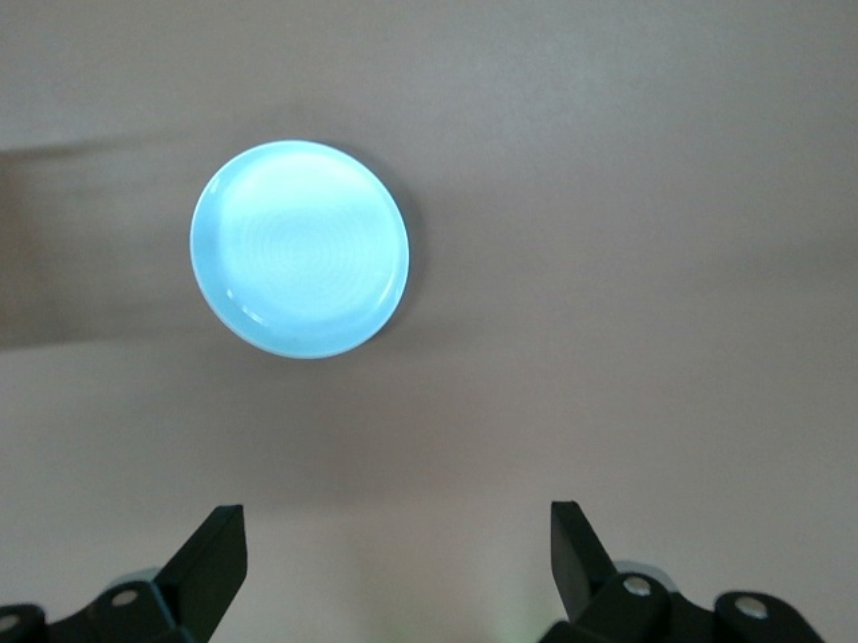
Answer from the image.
Is the breadth of the light blue plate located at (299,240) smaller than 26 cm?
Answer:
yes
